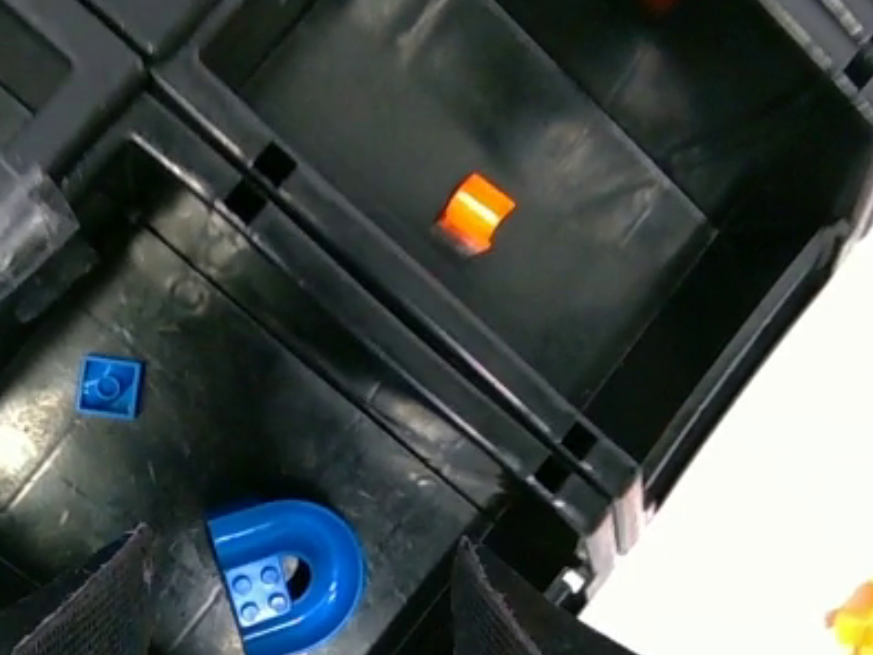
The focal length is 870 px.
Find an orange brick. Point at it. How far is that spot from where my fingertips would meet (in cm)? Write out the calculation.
Where the fingertips would meet: at (298, 549), depth ~ 14.9 cm
Orange brick: at (469, 209), depth ~ 25.2 cm
Ahead = object depth - fingertip depth = 25.2 - 14.9 = 10.3 cm
Right of the fingertips ~ 4.6 cm
Down from the fingertips ~ -8.7 cm
Total distance = sqrt(ahead**2 + right**2 + down**2) = sqrt(10.3**2 + 4.6**2 + (-8.7)**2) = 14.2 cm
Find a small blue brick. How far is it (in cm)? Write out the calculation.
Pixel: (109, 383)
Edges: (106, 417), (114, 357)
Apparent size = sqrt((114 - 106)**2 + (417 - 357)**2) = 61 px
True size ~ 1.7 cm
Depth = focal length * true size / apparent size = 870 * 1.7 / 61 = 24.2 cm
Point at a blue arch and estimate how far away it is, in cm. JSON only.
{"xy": [281, 576], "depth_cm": 24.0}
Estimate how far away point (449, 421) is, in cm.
18.9
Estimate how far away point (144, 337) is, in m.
0.246
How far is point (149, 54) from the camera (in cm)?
16.3
